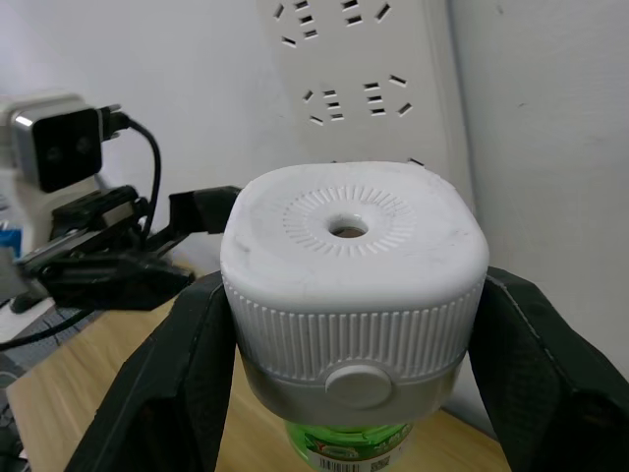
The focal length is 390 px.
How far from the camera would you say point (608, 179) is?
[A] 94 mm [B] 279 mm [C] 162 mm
[C] 162 mm
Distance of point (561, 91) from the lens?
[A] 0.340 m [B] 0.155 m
[B] 0.155 m
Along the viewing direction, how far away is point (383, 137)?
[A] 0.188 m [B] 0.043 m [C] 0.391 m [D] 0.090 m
[A] 0.188 m
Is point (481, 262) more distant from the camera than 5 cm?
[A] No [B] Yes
[B] Yes
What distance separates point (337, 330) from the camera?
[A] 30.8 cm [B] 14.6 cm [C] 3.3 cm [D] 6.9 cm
[D] 6.9 cm
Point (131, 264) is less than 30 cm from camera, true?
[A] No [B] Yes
[B] Yes
